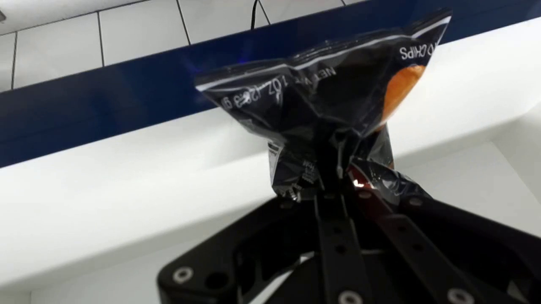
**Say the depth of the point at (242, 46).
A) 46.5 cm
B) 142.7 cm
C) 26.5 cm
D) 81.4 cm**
C) 26.5 cm

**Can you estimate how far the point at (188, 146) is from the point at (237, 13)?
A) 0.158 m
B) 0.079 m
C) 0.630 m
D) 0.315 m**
C) 0.630 m

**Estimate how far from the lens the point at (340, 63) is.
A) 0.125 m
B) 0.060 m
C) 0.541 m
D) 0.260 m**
A) 0.125 m

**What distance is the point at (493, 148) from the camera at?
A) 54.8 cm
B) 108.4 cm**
A) 54.8 cm

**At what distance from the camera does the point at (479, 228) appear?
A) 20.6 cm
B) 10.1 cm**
B) 10.1 cm

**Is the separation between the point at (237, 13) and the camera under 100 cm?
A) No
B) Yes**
B) Yes

